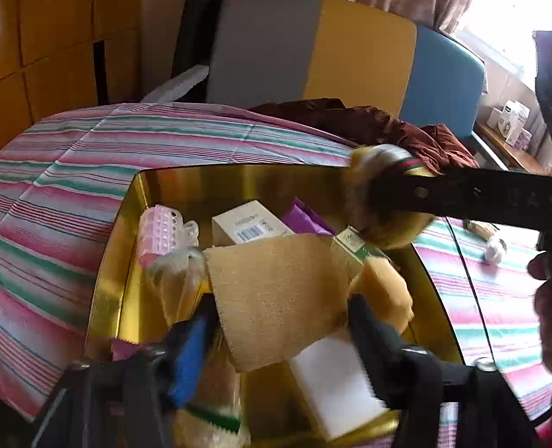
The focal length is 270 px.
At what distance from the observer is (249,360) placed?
0.096 metres

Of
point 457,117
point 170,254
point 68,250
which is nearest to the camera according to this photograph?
point 170,254

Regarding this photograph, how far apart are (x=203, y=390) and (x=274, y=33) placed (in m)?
1.039

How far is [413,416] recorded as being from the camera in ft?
0.153

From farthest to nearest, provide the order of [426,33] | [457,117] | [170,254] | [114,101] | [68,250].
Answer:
[114,101] > [457,117] > [426,33] > [68,250] > [170,254]

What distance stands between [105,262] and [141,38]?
1.405 metres

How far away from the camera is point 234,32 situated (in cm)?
80.1

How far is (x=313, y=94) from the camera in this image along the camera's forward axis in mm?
898

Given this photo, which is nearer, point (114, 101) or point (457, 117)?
point (457, 117)

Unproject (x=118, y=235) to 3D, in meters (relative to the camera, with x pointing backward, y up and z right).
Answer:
(-0.213, -0.010, -0.145)

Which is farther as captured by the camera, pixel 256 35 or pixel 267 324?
pixel 256 35

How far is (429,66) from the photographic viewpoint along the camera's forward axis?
2.529 ft

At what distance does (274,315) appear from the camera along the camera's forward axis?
0.106 metres

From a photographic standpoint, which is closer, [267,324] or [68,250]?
[267,324]

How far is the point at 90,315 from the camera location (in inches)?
5.75

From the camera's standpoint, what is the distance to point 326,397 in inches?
6.03

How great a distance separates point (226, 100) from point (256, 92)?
12.4 cm

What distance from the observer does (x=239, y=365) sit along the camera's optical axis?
9.4 cm

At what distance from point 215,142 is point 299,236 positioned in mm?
346

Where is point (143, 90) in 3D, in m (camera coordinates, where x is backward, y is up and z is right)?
(-1.195, 0.737, -0.733)

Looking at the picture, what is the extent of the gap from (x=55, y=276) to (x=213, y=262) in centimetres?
23.7

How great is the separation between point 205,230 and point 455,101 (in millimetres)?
1106

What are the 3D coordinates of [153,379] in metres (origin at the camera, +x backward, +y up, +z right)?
(-0.060, -0.044, -0.035)
